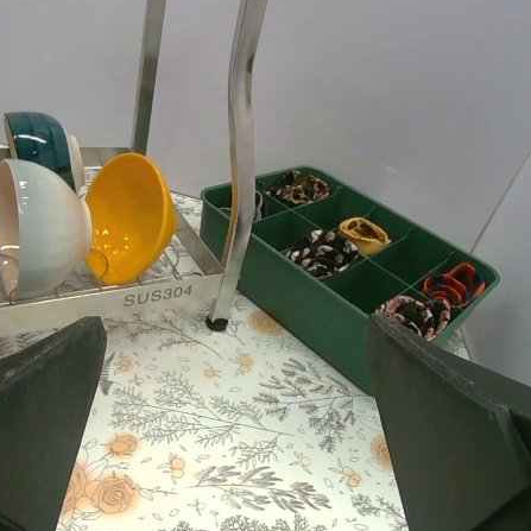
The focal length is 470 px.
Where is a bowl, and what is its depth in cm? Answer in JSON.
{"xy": [131, 204], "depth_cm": 45.4}
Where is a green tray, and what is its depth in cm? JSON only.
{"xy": [326, 311], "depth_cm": 45.5}
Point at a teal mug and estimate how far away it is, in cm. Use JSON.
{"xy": [38, 139], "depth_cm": 44.9}
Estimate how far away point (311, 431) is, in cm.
41.2
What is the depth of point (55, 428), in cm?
11.0
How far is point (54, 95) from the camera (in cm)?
69.7
